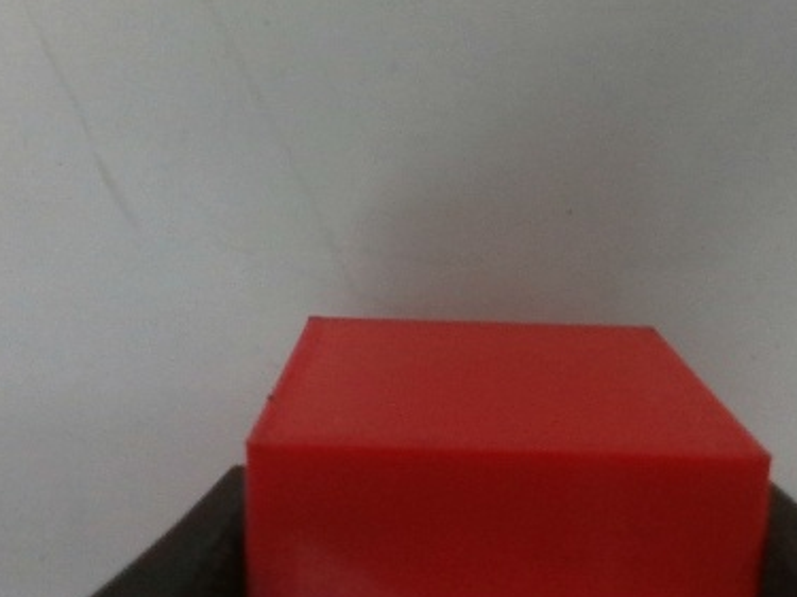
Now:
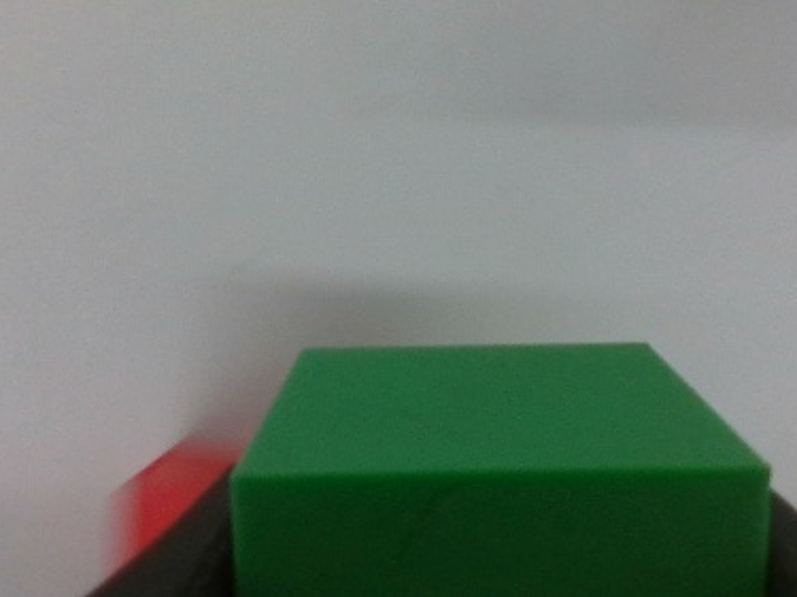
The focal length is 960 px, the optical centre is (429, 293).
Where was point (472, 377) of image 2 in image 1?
moved
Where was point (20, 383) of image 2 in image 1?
[65, 219]
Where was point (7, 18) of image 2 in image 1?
out of view
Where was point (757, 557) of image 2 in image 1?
on the gripper
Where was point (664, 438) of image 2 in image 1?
on the gripper
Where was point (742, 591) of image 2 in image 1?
on the gripper
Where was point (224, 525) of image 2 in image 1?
on the gripper
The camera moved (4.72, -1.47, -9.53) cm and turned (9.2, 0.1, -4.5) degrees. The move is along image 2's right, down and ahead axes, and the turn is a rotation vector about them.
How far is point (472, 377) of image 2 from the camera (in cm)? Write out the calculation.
Match in image 1: it moved, so can't triangulate
Estimated depth ≈ 14.5 cm
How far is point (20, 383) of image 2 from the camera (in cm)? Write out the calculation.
Match in image 1: (65, 219)
Lens distortion: small
Corrected for the turn = (65, 219) rotated by (-9.2, -0.1, 4.5) degrees = (65, 345)
Parallax in x = 65 − 20 = 45 px
Pixels from centre = 65 − 429 = -364 px
Depth = (focal length × move right − pixels from centre × move ahead) ÷ parallax = (960 × 4.72 − (-364) × (-9.53)) ÷ 45 = (4531.2 − 3468.92) ÷ 45 = 1062.28 ÷ 45 = 23.6 cm
